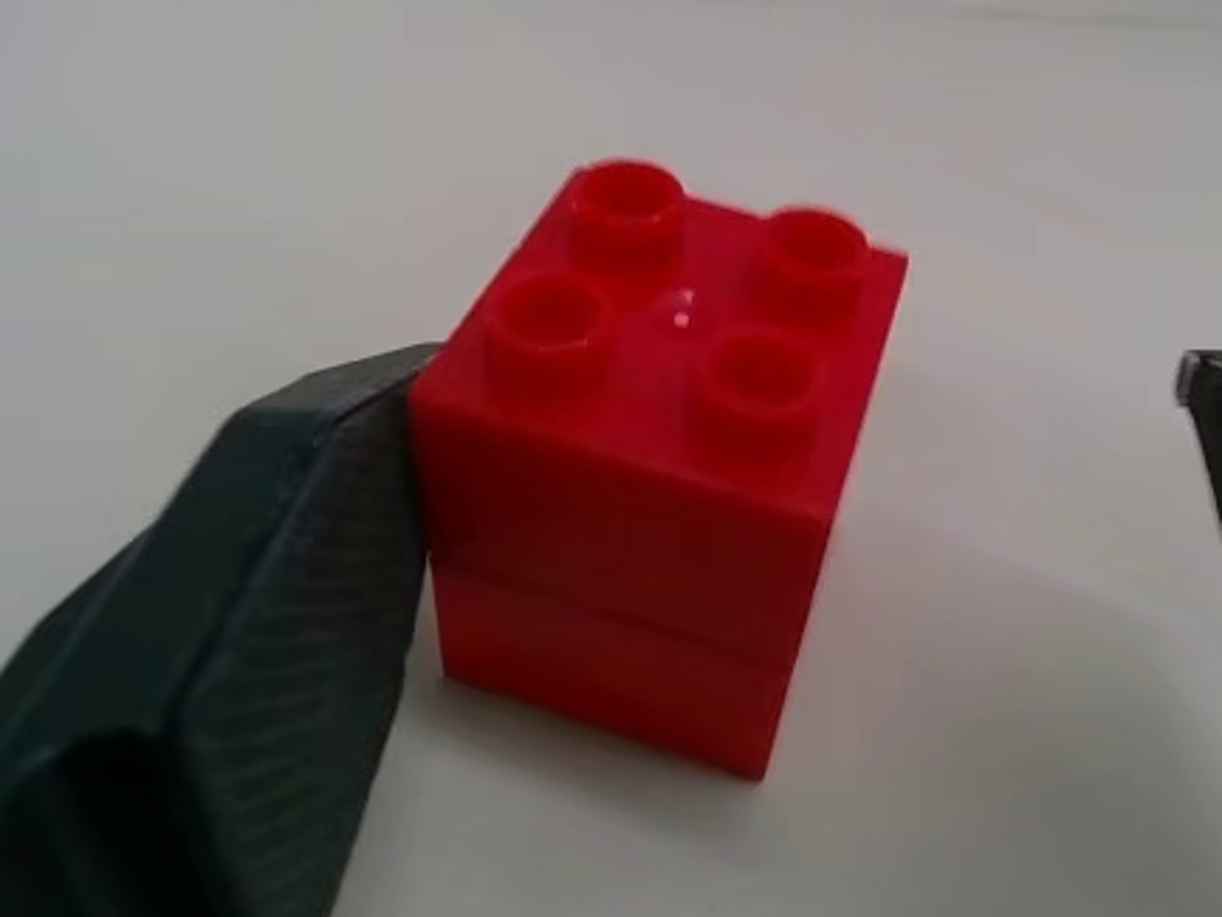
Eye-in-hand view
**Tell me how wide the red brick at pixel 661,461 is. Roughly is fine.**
0.03 m

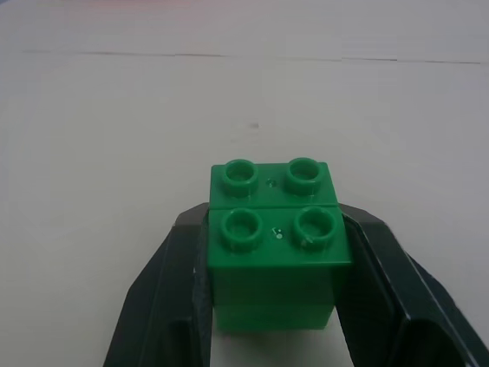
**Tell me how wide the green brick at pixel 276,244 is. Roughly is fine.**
0.03 m

